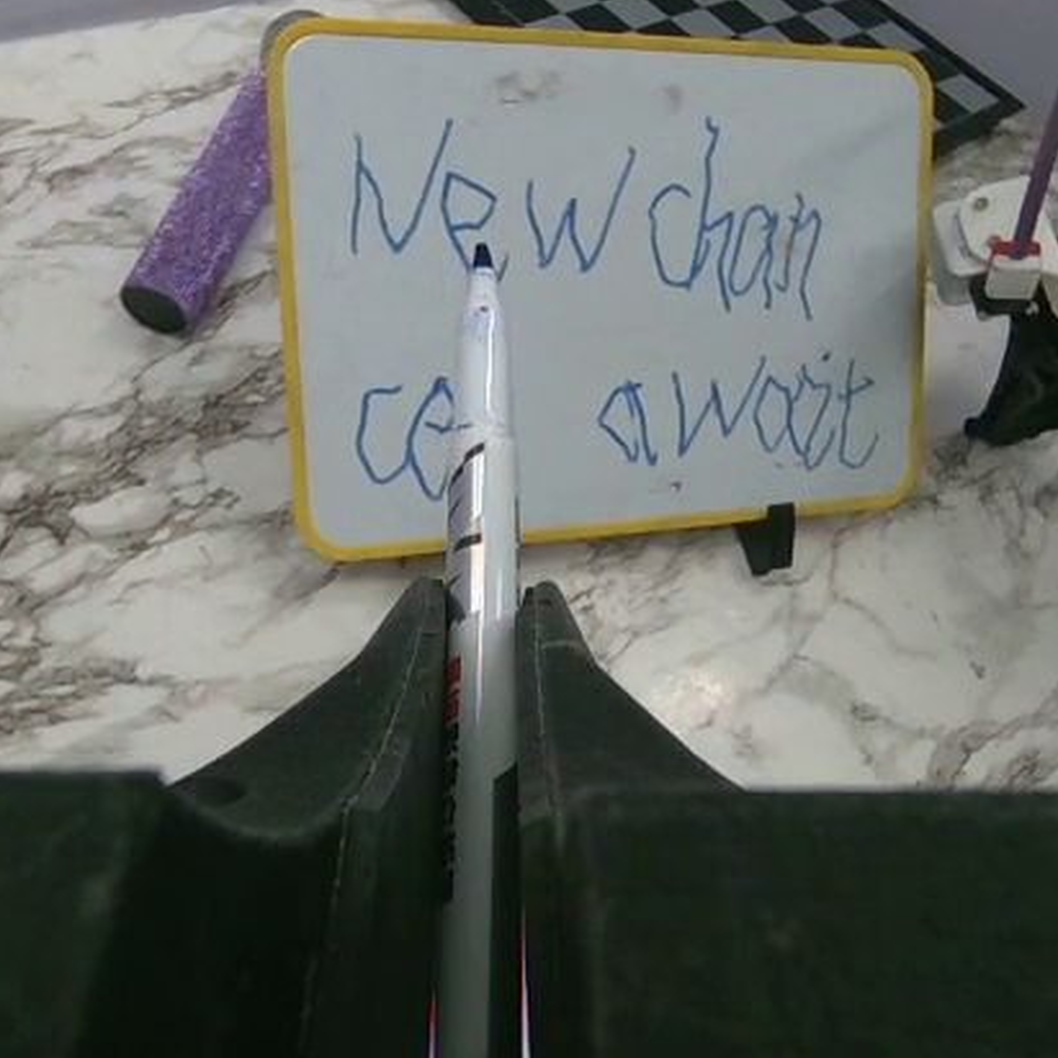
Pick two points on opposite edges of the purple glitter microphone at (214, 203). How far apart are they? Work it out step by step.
Physical size ≈ 3.7 cm
Edge pixels: (183, 185), (250, 223)
Apparent size = √((250 − 183)² + (223 − 185)²) = 77 px
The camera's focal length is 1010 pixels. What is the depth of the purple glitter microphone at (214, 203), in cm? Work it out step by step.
Distance = focal length × physical size ÷ apparent size = 1010 × 3.7 ÷ 77 = 48.5 cm
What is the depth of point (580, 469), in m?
0.440
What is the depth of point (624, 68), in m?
0.418
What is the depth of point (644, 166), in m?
0.427
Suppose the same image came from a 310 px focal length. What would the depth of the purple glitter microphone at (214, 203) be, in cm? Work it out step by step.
Distance = focal length × physical size ÷ apparent size = 310 × 3.7 ÷ 77 = 14.9 cm
